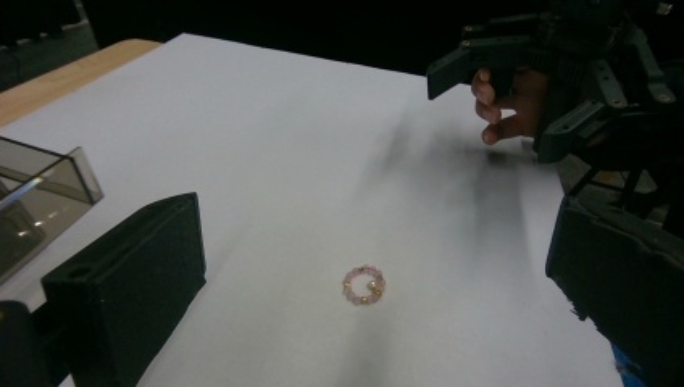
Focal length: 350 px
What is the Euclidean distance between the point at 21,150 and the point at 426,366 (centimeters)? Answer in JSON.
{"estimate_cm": 22.0}
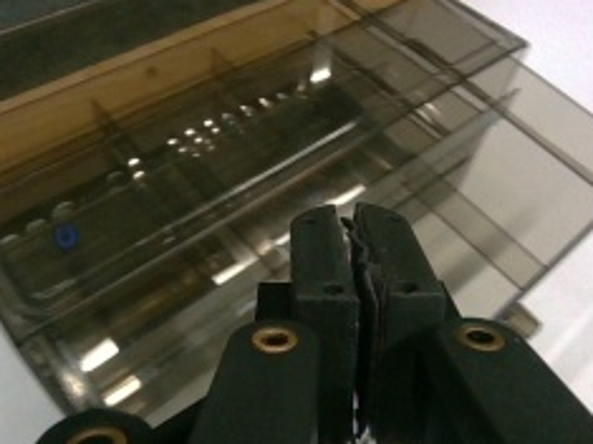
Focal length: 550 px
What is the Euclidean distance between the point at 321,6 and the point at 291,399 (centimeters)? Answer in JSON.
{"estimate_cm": 29.6}
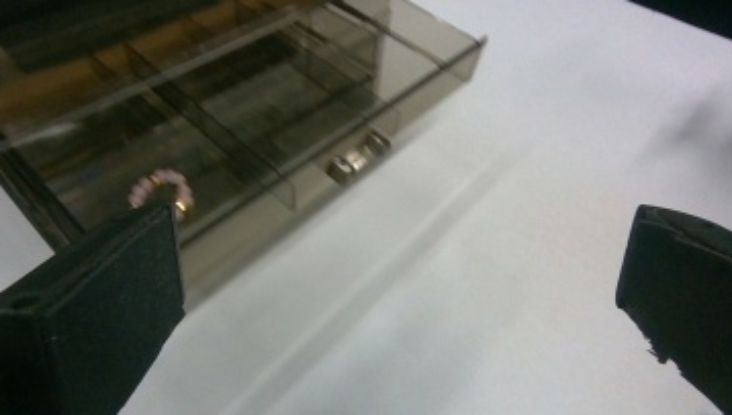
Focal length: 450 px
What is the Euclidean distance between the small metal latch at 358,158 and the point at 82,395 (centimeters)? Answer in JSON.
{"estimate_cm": 15.6}
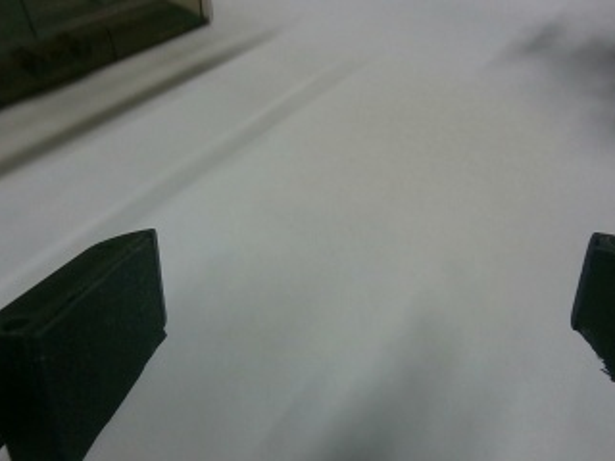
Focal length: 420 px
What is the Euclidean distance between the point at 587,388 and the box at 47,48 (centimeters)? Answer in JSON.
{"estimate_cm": 30.8}
